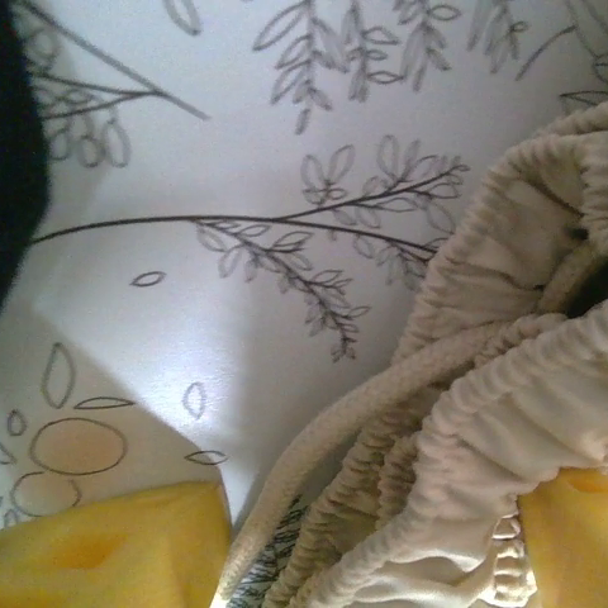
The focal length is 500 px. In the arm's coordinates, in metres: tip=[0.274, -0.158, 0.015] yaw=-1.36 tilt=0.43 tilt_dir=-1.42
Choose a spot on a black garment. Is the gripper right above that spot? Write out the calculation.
Black garment: at (1, 183)
Spot straight below the gripper: (374, 485)
Offset right in the picture ≈ -0.043 m
Offset up in the picture ≈ 0.061 m
Picture right, in the arm's axes = (cos(yaw), sin(yaw)) = (cos(-1.36), sin(-1.36)) = (0.209, -0.978)
Picture up, in the arm's axes = (-sin(yaw), cos(yaw)) = (0.978, 0.209)
Move = offset right × picture right + offset up × picture up = -0.043 × (0.209, -0.978) + 0.061 × (0.978, 0.209) = (0.051, 0.055) m
New position = tip + move = (0.274, -0.158) + (0.051, 0.055) = (0.325, -0.103) m
Length of the move = √(0.051² + 0.055²) = 0.075 m
Lined up (within 0.02 m)? 0.075 ≥ 0.02, so no
